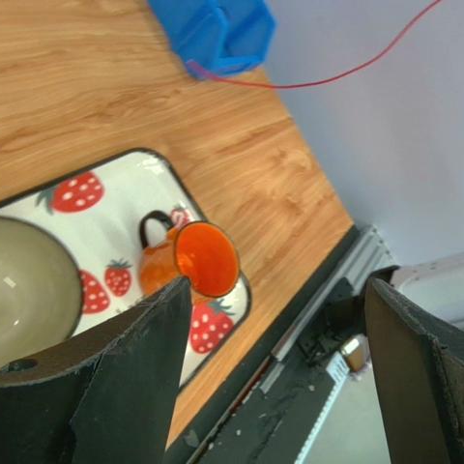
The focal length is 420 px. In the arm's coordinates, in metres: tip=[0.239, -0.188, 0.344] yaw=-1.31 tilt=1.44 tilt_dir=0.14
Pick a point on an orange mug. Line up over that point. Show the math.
Orange mug: pixel (195, 253)
Spot straight below the gripper: (14, 390)
Gap right in the picture ≈ 0.145 m
Gap up in the picture ≈ 0.176 m
Picture right, in the arm's axes = (cos(yaw), sin(yaw)) = (cos(-1.31), sin(-1.31)) = (0.258, -0.966)
Picture up, in the arm's axes = (-sin(yaw), cos(yaw)) = (0.966, 0.258)
Move = gap right × picture right + gap up × picture up = 0.145 × (0.258, -0.966) + 0.176 × (0.966, 0.258) = (0.207, -0.095) m
New position = tip + move = (0.239, -0.188) + (0.207, -0.095) = (0.446, -0.283) m
Length of the move = √(0.207² + (-0.095)²) = 0.228 m
Lined up before the move (within 0.02 m)? 0.228 ≥ 0.02, so no
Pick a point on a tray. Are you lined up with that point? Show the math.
Tray: pixel (90, 205)
Spot straight below the gripper: (14, 390)
Gap right in the picture ≈ 0.019 m
Gap up in the picture ≈ 0.204 m
Picture right, in the arm's axes = (cos(yaw), sin(yaw)) = (cos(-1.31), sin(-1.31)) = (0.258, -0.966)
Picture up, in the arm's axes = (-sin(yaw), cos(yaw)) = (0.966, 0.258)
Move = gap right × picture right + gap up × picture up = 0.019 × (0.258, -0.966) + 0.204 × (0.966, 0.258) = (0.202, 0.034) m
New position = tip + move = (0.239, -0.188) + (0.202, 0.034) = (0.441, -0.154) m
Length of the move = √(0.202² + 0.034²) = 0.205 m
Lined up (within 0.02 m)? 0.205 ≥ 0.02, so no
